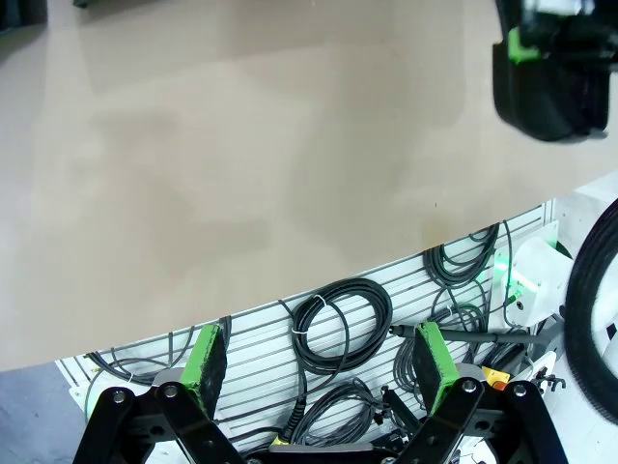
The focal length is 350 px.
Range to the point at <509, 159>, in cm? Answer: 39.5 cm
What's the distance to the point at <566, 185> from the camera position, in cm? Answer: 45.2 cm
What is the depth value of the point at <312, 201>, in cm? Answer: 33.2 cm
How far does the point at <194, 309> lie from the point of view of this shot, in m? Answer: 0.330 m
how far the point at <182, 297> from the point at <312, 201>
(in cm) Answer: 15.7 cm
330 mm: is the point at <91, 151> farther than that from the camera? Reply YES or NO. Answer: NO
